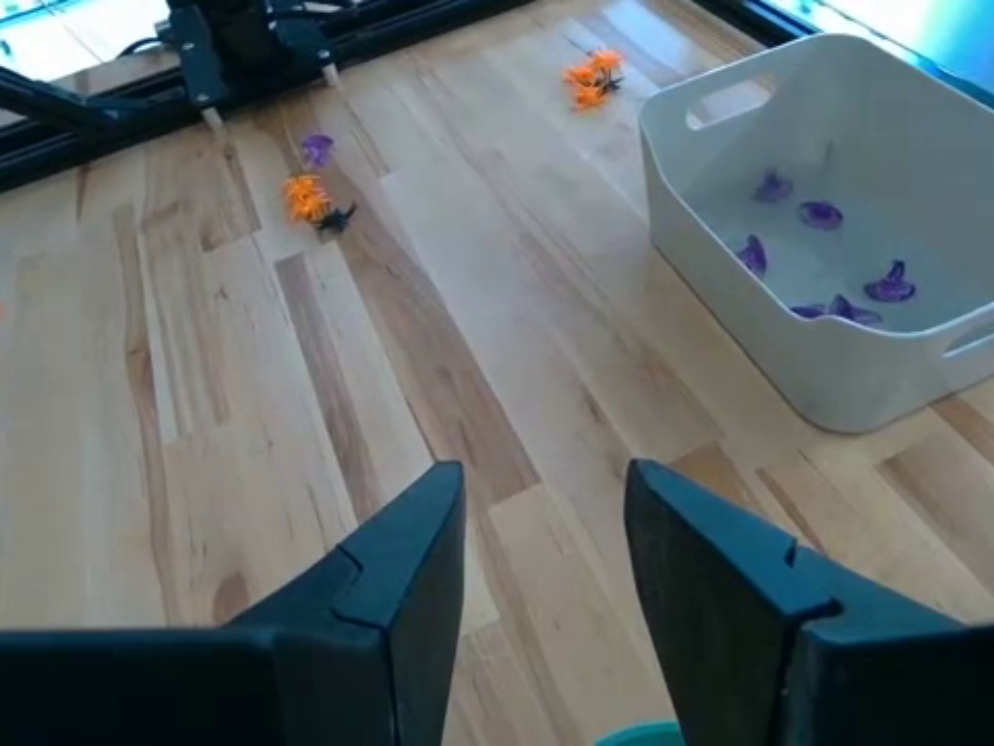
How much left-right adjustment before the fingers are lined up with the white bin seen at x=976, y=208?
Right by 23.0 cm

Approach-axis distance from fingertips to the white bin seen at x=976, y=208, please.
24.3 cm

